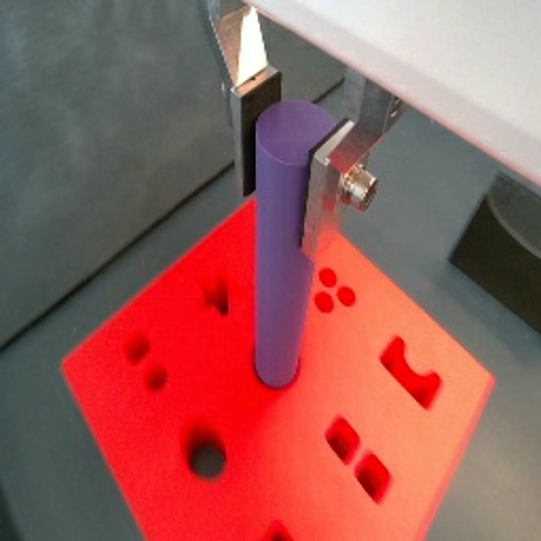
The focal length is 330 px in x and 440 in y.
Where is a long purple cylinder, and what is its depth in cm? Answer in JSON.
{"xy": [286, 136], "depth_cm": 12.7}
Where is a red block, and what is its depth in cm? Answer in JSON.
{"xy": [379, 417], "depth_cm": 22.9}
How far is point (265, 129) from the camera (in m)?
0.128
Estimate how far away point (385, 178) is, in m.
0.424
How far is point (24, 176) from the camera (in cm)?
29.8
